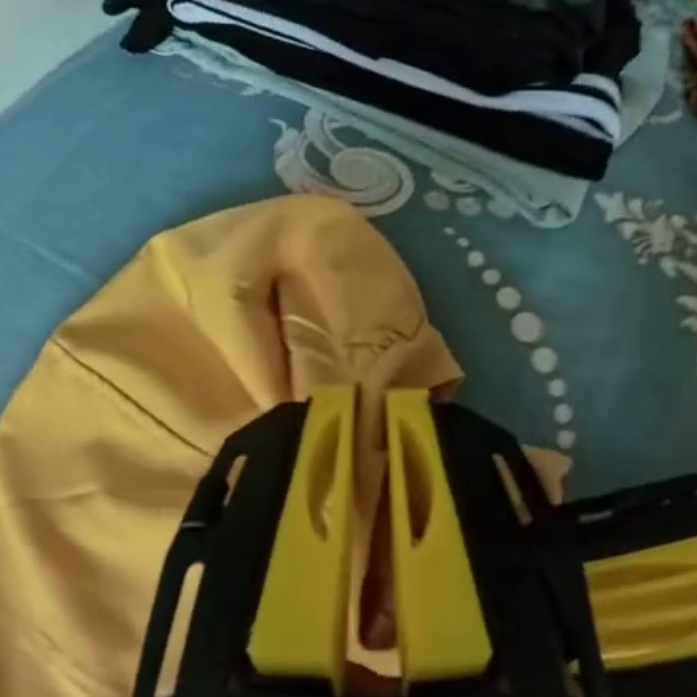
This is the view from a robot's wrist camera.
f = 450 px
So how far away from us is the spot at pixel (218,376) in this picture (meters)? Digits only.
0.228
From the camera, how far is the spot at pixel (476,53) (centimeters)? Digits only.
23.7
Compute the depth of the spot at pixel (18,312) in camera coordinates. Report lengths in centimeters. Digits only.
25.4
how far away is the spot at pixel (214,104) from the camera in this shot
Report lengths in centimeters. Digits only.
33.0
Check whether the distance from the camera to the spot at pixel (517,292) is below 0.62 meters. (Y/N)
Y
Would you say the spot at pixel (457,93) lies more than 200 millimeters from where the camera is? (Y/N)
Y
